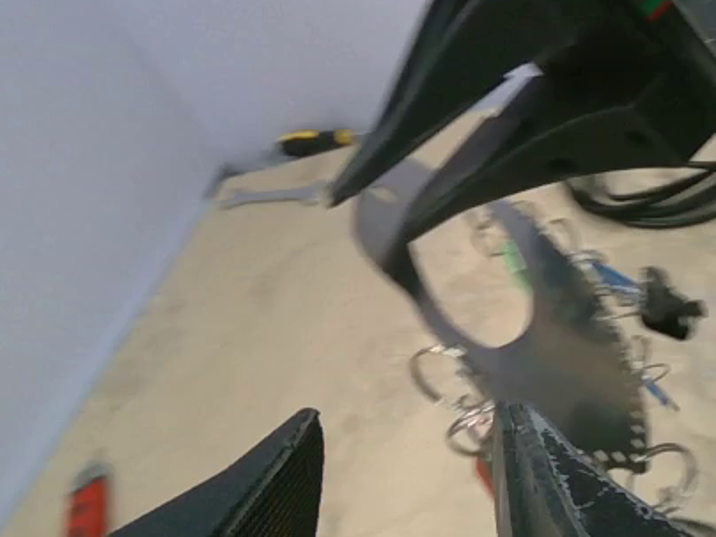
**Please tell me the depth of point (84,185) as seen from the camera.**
I'd say 86.6 centimetres.

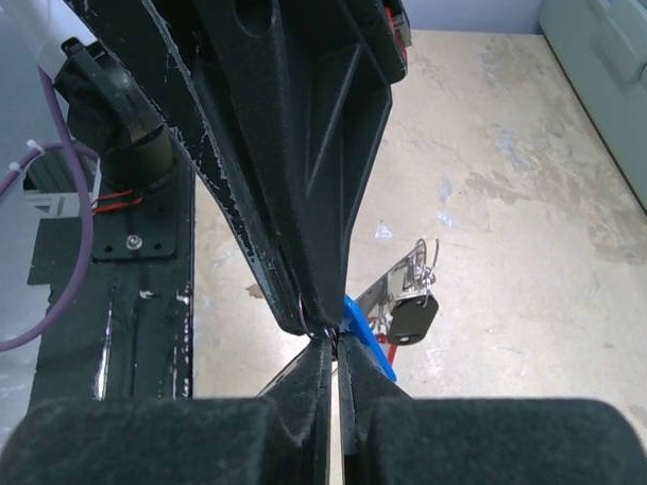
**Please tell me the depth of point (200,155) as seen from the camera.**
I'd say 11.4 centimetres.

